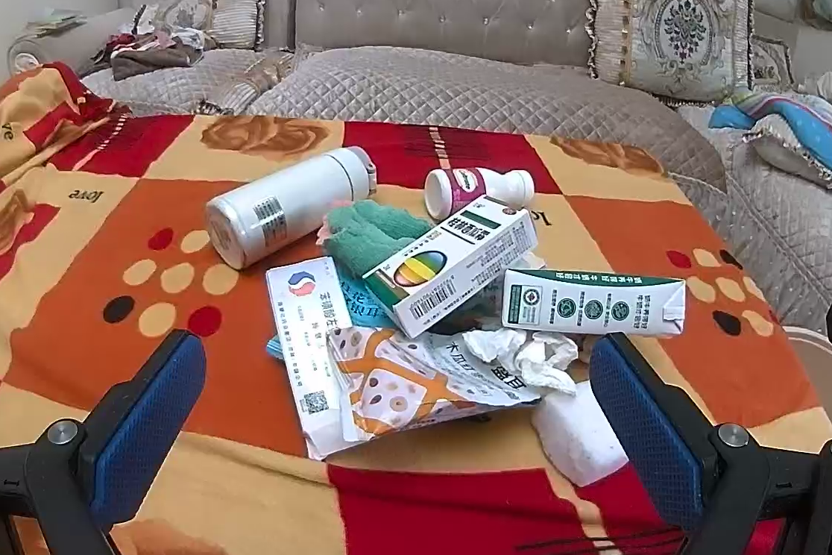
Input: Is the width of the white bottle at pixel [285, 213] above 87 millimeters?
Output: No.
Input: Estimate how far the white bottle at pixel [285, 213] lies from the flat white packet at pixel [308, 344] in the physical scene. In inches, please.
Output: 5.6 inches.
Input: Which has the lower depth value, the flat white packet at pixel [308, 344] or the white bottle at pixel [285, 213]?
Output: The flat white packet.
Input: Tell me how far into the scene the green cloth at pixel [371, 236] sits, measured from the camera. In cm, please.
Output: 32.4 centimeters.
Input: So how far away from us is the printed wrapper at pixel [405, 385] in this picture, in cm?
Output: 20.3 centimeters.
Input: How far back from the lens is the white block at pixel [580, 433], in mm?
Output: 216 millimeters.
